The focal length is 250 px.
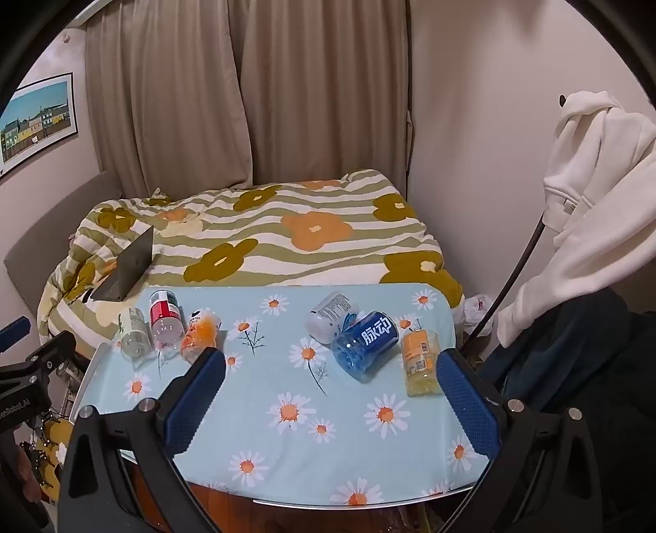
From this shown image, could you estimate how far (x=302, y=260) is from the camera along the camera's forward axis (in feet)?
2.83

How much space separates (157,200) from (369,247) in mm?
1554

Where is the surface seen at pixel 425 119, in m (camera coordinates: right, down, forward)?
(0.503, -0.827, 1.050)

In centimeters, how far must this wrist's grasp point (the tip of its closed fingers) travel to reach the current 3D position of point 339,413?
23.7

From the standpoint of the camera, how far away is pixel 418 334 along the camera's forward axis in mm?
342

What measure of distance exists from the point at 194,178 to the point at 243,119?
552 mm

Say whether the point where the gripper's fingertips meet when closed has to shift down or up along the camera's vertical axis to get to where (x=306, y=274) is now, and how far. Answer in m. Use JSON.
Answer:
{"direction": "up", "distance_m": 0.052}

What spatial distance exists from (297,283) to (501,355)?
53.9 cm

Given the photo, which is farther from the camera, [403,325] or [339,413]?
[403,325]

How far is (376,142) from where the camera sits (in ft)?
4.67

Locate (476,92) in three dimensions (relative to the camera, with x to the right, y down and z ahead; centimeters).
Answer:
(53.3, -67.4, 60.5)

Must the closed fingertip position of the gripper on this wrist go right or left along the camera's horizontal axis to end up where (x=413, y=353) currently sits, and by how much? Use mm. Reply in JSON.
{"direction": "right", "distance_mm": 117}

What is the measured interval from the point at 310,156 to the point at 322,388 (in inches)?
57.08

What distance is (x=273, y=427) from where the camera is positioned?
0.973 ft

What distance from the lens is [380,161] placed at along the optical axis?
1481 mm

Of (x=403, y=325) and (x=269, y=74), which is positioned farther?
(x=269, y=74)

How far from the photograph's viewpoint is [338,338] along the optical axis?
13.81 inches

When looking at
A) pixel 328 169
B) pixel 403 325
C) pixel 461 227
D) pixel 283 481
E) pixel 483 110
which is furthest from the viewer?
pixel 328 169

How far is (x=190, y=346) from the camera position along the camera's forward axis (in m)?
0.33

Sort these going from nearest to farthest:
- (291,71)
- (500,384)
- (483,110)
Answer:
(500,384) → (483,110) → (291,71)

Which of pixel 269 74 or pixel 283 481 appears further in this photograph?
pixel 269 74

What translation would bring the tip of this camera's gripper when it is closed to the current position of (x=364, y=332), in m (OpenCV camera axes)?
(0.049, 0.038, 0.216)

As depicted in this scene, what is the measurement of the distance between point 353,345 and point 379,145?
1.46 m

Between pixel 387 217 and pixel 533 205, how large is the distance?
63.5 centimetres

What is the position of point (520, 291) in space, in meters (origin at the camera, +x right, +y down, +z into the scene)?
(0.230, 0.015, 0.239)

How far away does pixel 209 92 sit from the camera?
1032 mm

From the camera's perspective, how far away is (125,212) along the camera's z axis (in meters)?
1.06
